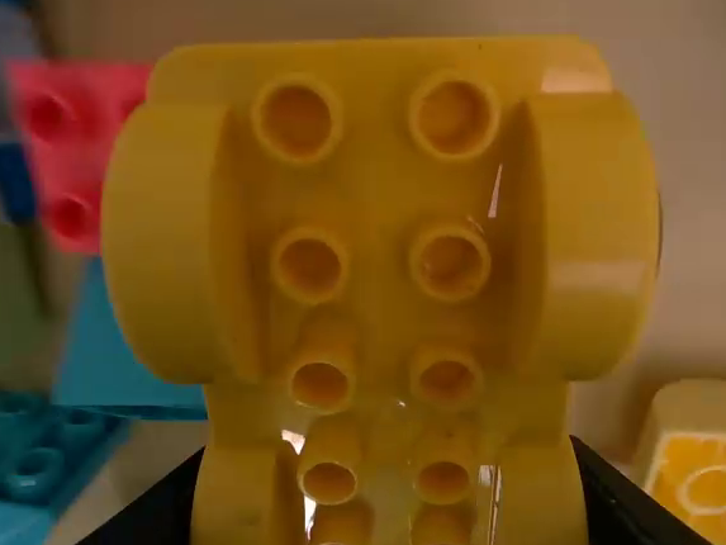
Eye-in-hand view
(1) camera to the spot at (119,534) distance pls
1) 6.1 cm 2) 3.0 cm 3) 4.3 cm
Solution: 1) 6.1 cm
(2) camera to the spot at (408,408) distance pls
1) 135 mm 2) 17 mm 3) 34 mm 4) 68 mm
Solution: 4) 68 mm
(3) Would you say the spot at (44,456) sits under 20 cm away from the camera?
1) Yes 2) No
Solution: 1) Yes
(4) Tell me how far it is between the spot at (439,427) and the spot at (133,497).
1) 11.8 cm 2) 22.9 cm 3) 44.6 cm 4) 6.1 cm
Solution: 1) 11.8 cm
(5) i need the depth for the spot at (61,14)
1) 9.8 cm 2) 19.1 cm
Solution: 1) 9.8 cm
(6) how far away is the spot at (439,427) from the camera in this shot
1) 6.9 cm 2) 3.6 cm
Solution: 1) 6.9 cm
